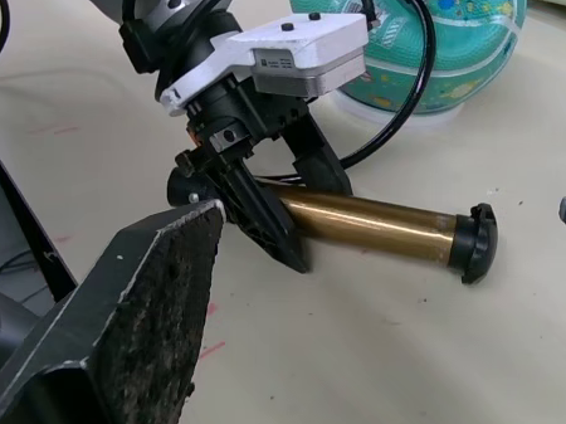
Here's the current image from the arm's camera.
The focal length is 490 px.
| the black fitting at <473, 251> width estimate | 2.2 cm |
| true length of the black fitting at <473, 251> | 4.3 cm |
